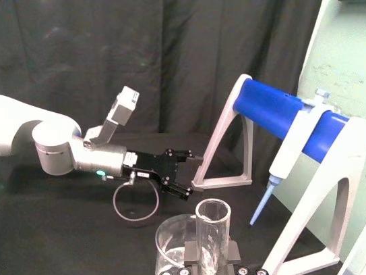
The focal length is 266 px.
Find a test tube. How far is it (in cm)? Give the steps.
Position in the image: (212, 252)
Endpoints: (197, 251), (228, 251)
Span in pixels = 228 - 197 = 31 px
Real span ≈ 1.6 cm
Distance = focal length · real span / span in pixels = 266 · 1.6 / 31 = 13.7 cm
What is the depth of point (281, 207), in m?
0.628
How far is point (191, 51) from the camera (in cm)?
83.6
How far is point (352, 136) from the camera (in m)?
0.332
